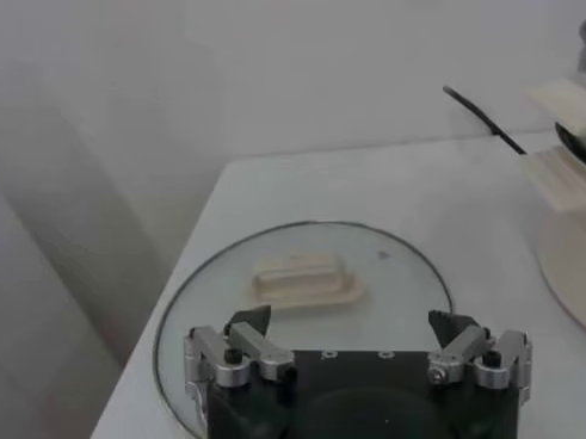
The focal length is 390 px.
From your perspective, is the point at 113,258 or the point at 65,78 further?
the point at 113,258

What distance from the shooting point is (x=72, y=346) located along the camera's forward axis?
702 mm

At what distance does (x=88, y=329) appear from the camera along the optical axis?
74.5 centimetres

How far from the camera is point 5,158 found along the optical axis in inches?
27.93

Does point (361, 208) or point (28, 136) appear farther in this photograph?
point (28, 136)

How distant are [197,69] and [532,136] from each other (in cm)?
53.1

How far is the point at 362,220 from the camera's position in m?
0.492

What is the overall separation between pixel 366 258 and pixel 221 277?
0.529 ft

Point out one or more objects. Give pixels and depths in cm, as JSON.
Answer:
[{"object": "lid", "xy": [306, 280], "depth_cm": 35.0}]

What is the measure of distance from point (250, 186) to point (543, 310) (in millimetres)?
414

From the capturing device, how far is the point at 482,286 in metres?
0.380

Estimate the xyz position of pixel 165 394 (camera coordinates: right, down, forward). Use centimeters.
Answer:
(-10.6, 14.7, 33.9)

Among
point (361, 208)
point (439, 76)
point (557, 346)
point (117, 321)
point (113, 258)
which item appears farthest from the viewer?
point (117, 321)

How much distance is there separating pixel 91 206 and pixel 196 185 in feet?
0.679

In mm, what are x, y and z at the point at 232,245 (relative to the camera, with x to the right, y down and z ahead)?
(-72, 31, 482)

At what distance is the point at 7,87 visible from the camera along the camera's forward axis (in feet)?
2.087

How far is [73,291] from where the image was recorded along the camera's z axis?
0.897m

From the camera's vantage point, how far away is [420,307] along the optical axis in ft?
1.198
